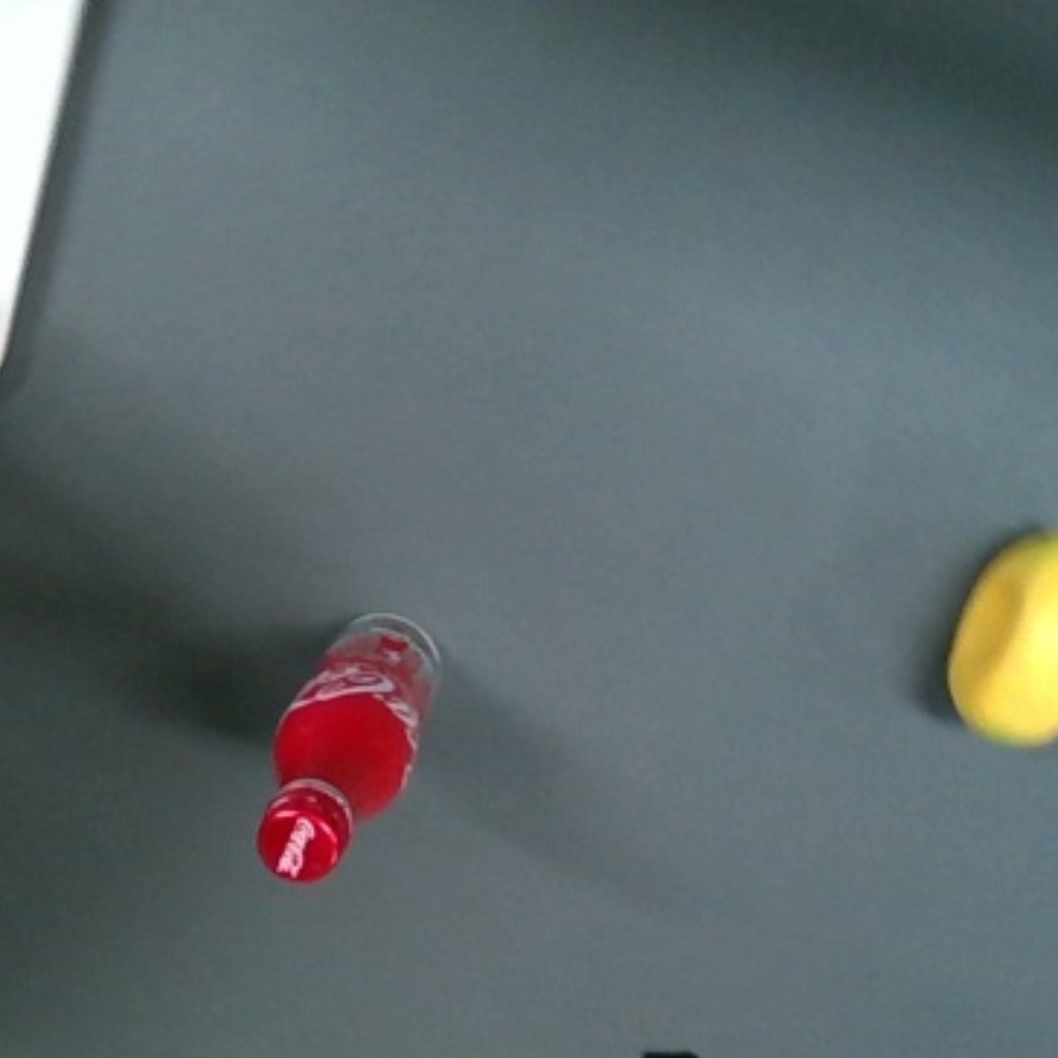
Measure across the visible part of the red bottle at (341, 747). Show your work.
Real size ≈ 5.1 cm
Edges: (280, 729), (411, 768)
Apparent size = √((411 − 280)² + (768 − 729)²) = 137 px
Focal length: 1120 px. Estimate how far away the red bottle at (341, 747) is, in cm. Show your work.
Depth = focal length × real size ÷ apparent size = 1120 × 5.1 ÷ 137 = 41.7 cm
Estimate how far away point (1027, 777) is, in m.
0.499
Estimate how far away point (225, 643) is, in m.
0.538
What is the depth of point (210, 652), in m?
0.541
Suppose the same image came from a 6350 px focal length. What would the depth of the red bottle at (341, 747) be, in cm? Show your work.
Depth = focal length × real size ÷ apparent size = 6350 × 5.1 ÷ 137 = 236.4 cm
